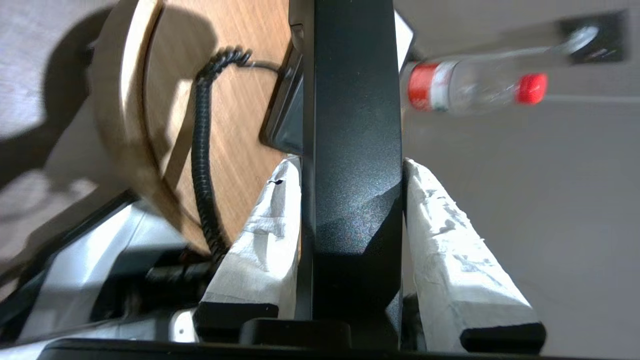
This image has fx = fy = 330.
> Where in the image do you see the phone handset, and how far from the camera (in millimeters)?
<352, 125>, 101 mm
